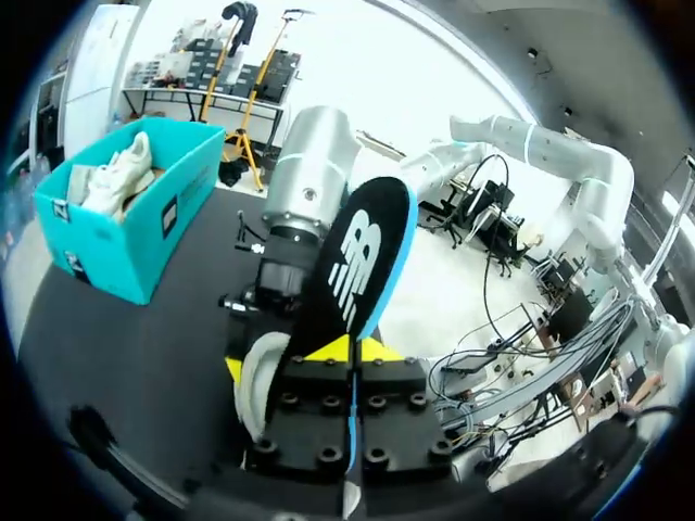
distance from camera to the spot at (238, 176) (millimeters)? 1927 mm
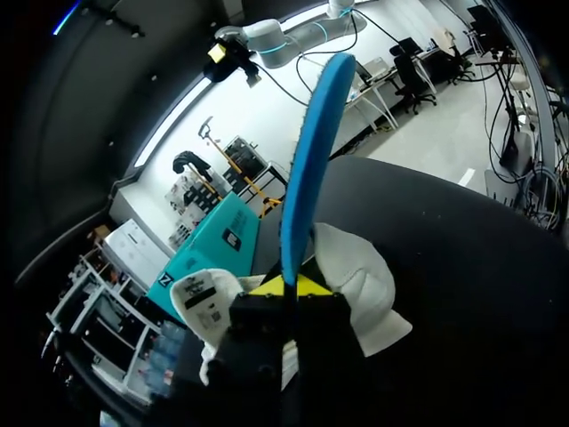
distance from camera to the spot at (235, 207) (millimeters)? 610 mm
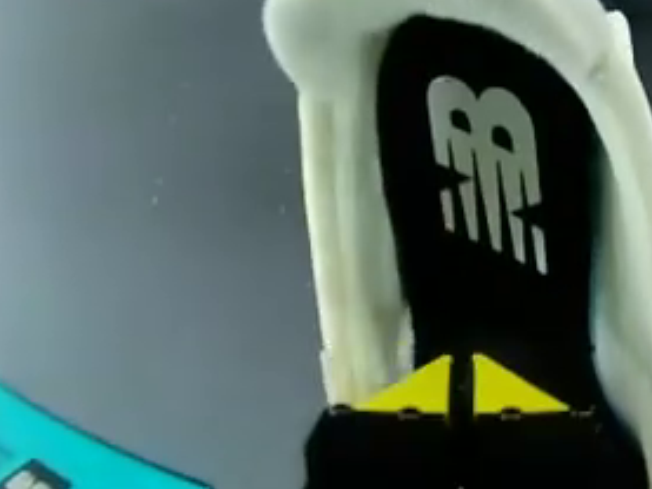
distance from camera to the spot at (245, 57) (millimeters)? 194 mm
